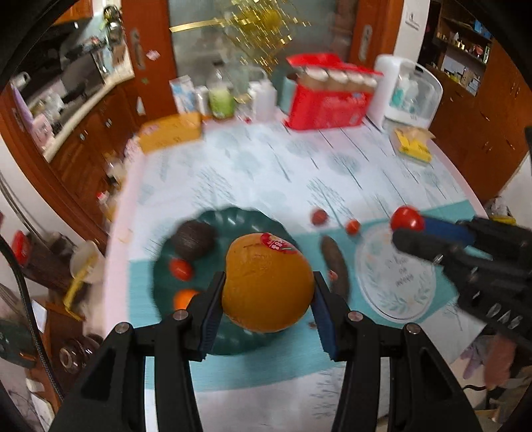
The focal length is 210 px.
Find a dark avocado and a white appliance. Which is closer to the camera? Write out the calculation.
Dark avocado: at (193, 237), depth ~ 28.0 cm
White appliance: at (409, 91), depth ~ 47.4 cm
Compare the depths: 28.0 < 47.4
Closer to the camera: dark avocado
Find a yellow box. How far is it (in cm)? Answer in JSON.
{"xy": [171, 131], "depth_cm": 45.5}
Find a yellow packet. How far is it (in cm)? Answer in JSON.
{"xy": [414, 144], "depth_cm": 46.4}
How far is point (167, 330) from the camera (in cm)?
6.3
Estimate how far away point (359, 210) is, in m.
0.387
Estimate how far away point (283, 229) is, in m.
0.327
